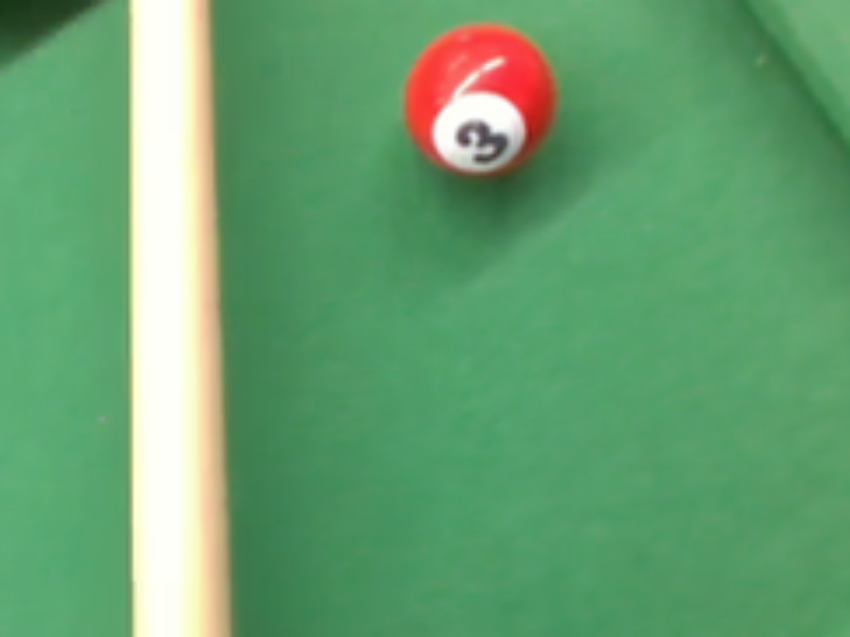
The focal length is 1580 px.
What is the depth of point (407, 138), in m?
0.284
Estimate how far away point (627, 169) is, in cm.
28.5
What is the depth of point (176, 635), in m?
0.197
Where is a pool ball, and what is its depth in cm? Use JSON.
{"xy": [477, 89], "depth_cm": 26.0}
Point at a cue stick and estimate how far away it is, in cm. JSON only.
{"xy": [183, 603], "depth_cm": 19.8}
